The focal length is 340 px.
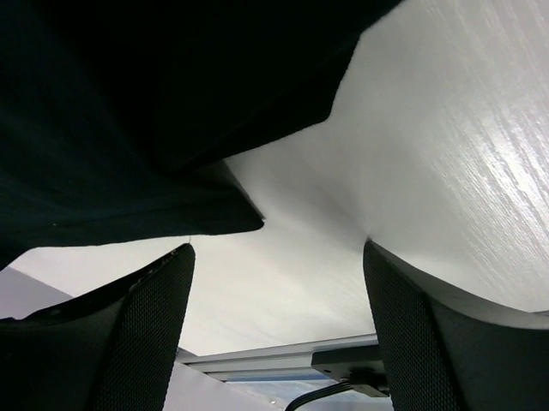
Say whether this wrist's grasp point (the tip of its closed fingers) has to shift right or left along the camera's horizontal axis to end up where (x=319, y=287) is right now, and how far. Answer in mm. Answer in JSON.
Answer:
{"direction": "right", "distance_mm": 24}

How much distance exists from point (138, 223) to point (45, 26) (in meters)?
0.099

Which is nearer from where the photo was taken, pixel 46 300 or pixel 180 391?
pixel 46 300

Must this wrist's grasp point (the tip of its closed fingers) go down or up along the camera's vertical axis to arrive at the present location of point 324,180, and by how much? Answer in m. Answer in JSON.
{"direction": "up", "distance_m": 0.029}

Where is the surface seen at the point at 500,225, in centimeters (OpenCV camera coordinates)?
(8.2, 0.7, 12.3)

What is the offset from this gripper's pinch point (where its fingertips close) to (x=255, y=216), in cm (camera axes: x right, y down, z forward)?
(-0.9, -1.4, 0.0)

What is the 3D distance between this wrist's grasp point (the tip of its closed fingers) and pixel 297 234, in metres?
0.014

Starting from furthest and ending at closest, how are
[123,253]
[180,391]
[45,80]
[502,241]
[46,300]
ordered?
1. [180,391]
2. [46,300]
3. [123,253]
4. [502,241]
5. [45,80]

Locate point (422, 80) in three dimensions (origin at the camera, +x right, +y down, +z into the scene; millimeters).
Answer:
(39, -34, 90)

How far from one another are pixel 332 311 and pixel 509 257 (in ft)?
0.345

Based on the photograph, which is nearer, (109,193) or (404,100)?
(404,100)

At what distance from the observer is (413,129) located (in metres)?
0.102

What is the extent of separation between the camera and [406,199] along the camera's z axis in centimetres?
12.4

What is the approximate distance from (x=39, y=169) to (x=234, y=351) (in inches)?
9.85

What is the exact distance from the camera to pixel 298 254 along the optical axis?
0.169 m

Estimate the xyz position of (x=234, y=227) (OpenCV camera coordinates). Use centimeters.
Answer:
(-2.1, 1.0, 15.8)

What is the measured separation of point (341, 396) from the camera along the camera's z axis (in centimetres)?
34.5

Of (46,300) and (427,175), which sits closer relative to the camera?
(427,175)

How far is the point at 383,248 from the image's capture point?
13.6 centimetres

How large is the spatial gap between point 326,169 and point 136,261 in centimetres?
15.5

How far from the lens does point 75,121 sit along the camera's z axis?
11.7cm

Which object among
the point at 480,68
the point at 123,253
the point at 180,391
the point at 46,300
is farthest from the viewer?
the point at 180,391

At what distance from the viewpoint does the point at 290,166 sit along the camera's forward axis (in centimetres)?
12.5

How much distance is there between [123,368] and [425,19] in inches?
4.43

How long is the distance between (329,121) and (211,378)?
0.430 metres

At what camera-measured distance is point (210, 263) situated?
0.199 m

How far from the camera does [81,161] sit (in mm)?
132
